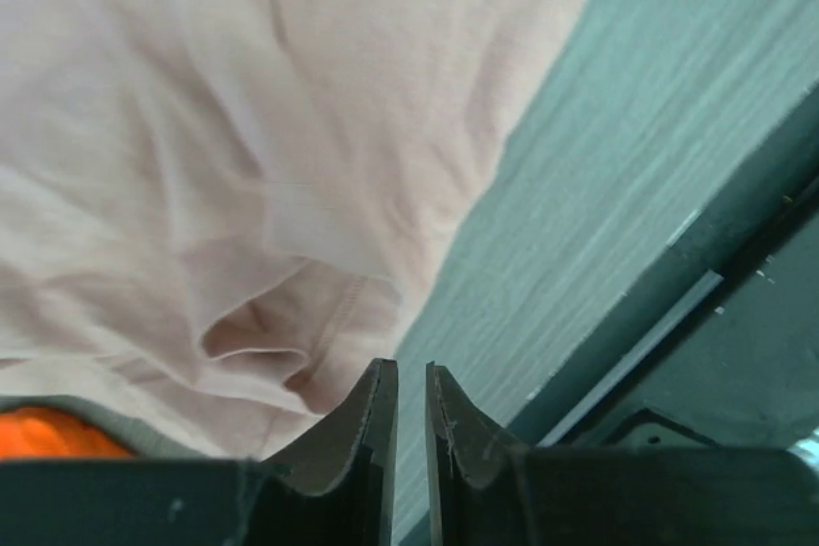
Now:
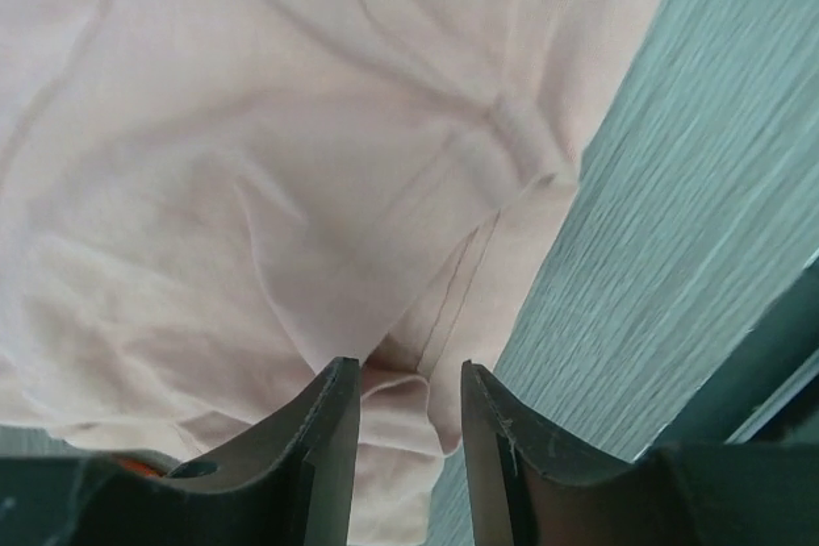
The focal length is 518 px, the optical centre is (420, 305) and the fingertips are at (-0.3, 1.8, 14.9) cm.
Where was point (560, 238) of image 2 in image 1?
[481, 209]
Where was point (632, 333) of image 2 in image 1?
[534, 293]
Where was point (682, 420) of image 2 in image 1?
[567, 367]
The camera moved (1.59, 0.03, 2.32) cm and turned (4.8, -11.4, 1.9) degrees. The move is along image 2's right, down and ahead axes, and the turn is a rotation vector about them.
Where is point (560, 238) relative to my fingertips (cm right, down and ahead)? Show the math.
Same point in image 1: (481, 209)
Lens distortion: small
With the camera's turn undone = (481, 209) rotated by (-4.8, 11.4, -1.9) degrees = (585, 246)
Disparity in x = 585 - 560 = 25 px
Pixels from centre = 585 - 420 = 165 px
Depth = (focal length * move right - pixels from centre * move ahead) / disparity = (518 * 1.59 - 165 * 2.32) / 25 = (823.62 - 382.8) / 25 = 440.82 / 25 = 17.6 cm
Right of the camera = (x - centre x) * depth / focal length = (560 - 420) * 17.6 / 518 = 4.8 cm
Down from the camera = (y - centre y) * depth / focal length = (238 - 305) * 17.6 / 518 = -2.3 cm
Offset = (right, down, depth) - fingertips = (4.8, -2.3, 17.6) - (-0.3, 1.8, 14.9) = (5.1, -4.1, 2.7) cm
Between the fingers? no
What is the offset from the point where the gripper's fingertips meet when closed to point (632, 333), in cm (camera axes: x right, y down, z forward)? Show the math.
Same point in image 1: (534, 293)
Lens distortion: small, but the shift is too small to rely on once the turn is undone
Depth ~ 18.9 cm
Right of the camera = (x - centre x) * depth / focal length = (632 - 420) * 18.9 / 518 = 7.7 cm
Down from the camera = (y - centre y) * depth / focal length = (333 - 305) * 18.9 / 518 = 1.0 cm
Offset = (right, down, depth) - fingertips = (7.7, 1.0, 18.9) - (-0.3, 1.8, 14.9) = (8.0, -0.8, 4.0) cm
Between the fingers? no
